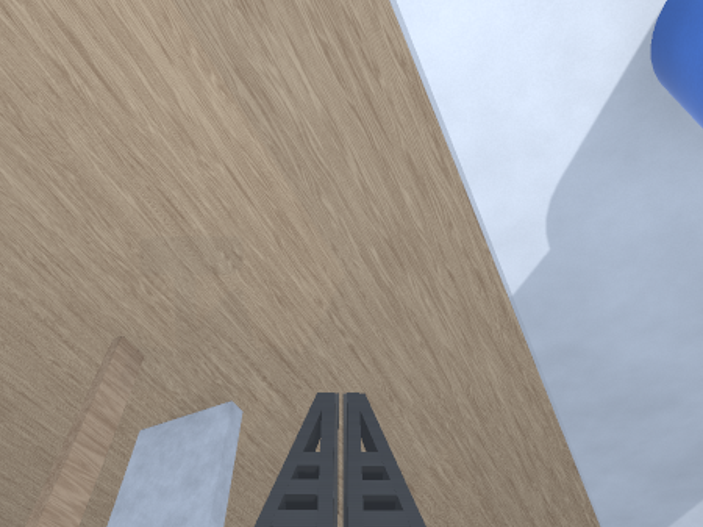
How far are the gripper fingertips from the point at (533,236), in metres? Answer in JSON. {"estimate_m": 0.145}
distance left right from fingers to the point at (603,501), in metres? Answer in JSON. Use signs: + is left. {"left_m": -0.190}
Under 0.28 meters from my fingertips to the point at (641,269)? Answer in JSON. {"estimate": true}
